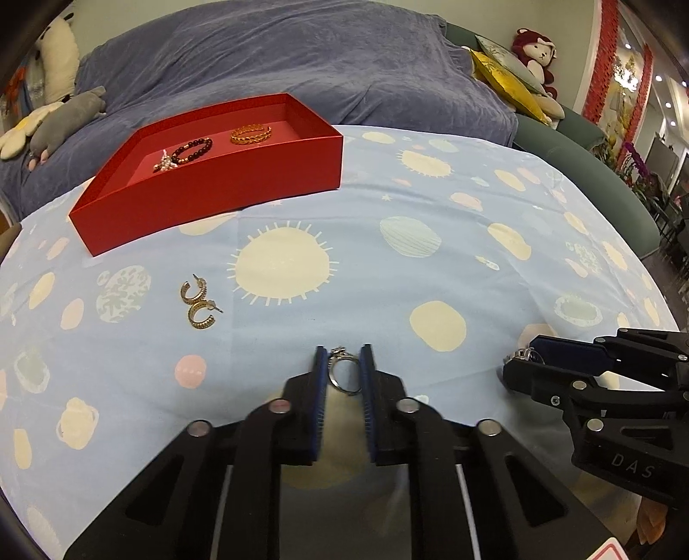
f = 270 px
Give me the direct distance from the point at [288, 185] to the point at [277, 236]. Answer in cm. 5.0cm or so.
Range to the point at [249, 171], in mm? The depth is 175mm.
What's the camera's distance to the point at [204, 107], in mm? Approximately 279mm.
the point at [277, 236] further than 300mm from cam No.
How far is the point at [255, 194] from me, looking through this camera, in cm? Depth: 19.3cm.
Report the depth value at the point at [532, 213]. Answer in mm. Close to 252mm.
